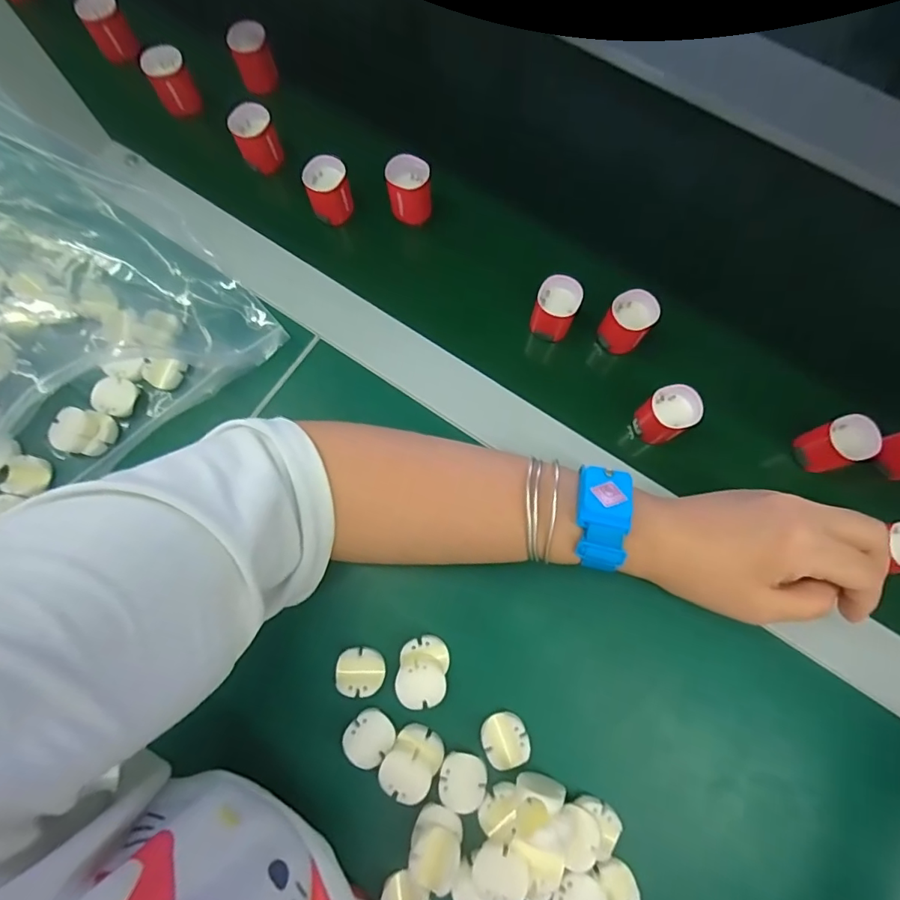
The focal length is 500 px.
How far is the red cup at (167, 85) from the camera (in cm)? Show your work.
Edges: (154, 45), (188, 117)
Physical span ≈ 6.3 cm
Apparent span = √((188 − 154)² + (117 − 45)²) = 80 px
Depth = focal length × physical span / apparent span = 500 × 6.3 / 80 = 39.4 cm
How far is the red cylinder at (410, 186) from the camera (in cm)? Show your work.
Edges: (407, 153), (411, 226)
Physical span ≈ 5.3 cm
Apparent span = √((411 − 407)² + (226 − 153)²) = 73 px
Depth = focal length × physical span / apparent span = 500 × 5.3 / 73 = 36.3 cm
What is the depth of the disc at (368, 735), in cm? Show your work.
Edges: (385, 714), (351, 764)
Physical span ≈ 3.3 cm
Apparent span = √((385 − 351)² + (764 − 714)²) = 60 px
Depth = focal length × physical span / apparent span = 500 × 3.3 / 60 = 27.5 cm
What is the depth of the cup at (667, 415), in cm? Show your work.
Edges: (633, 433), (699, 394)
Physical span ≈ 4.9 cm
Apparent span = √((699 − 633)² + (433 − 394)²) = 77 px
Depth = focal length × physical span / apparent span = 500 × 4.9 / 77 = 31.8 cm
